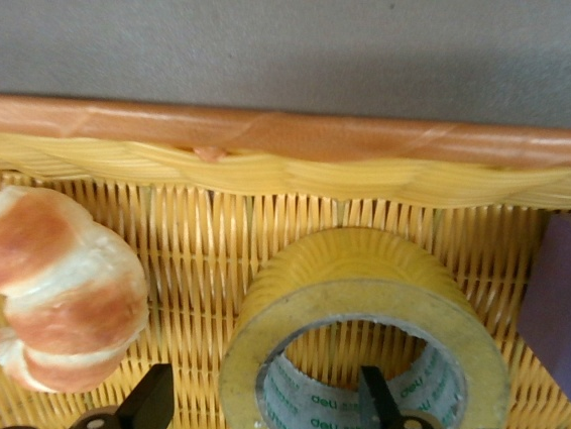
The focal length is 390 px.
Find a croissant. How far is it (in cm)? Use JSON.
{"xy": [70, 278], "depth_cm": 14.7}
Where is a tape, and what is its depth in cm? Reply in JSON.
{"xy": [297, 423], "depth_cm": 18.1}
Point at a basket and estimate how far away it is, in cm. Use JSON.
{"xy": [207, 191], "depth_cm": 17.5}
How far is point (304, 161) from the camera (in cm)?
11.9
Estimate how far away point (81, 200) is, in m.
0.18
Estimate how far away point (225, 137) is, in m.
0.11
